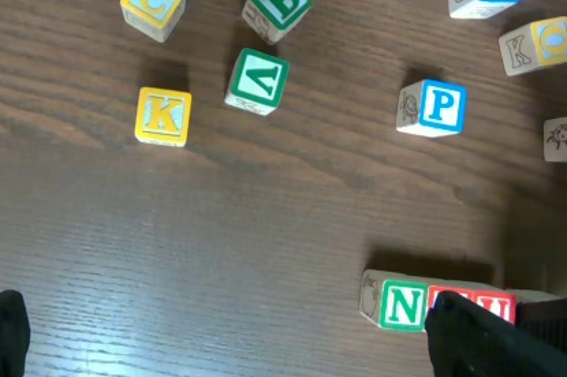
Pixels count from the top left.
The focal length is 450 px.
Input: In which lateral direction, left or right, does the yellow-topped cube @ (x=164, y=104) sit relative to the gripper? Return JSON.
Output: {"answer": "left"}
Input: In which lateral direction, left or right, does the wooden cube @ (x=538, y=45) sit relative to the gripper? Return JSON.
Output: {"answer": "right"}
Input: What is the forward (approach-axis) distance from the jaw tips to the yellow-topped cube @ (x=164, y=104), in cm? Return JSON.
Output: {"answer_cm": 18}
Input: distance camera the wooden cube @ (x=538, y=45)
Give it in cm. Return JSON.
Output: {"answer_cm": 29}
